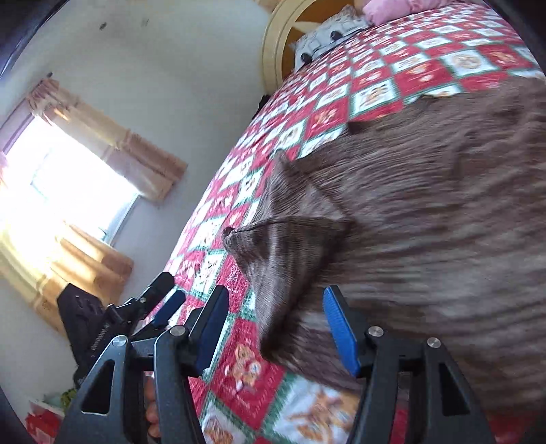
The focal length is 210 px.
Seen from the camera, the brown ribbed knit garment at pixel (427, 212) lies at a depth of 11.2 cm.
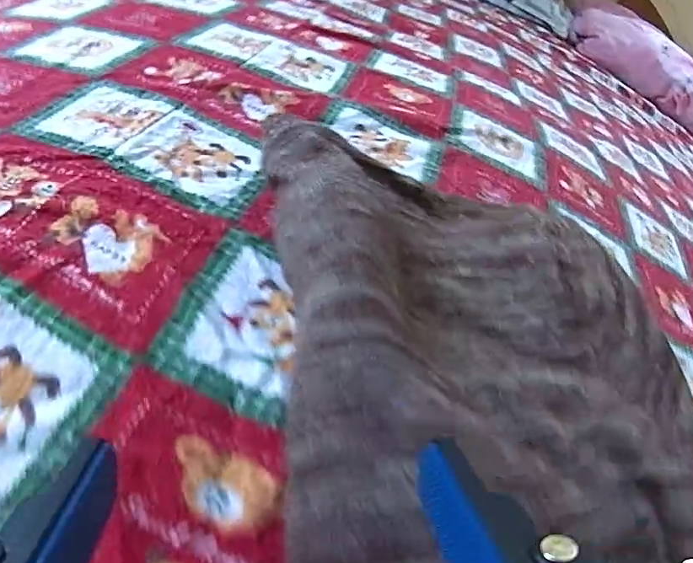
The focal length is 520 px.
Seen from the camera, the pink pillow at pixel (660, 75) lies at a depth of 112.0 cm.
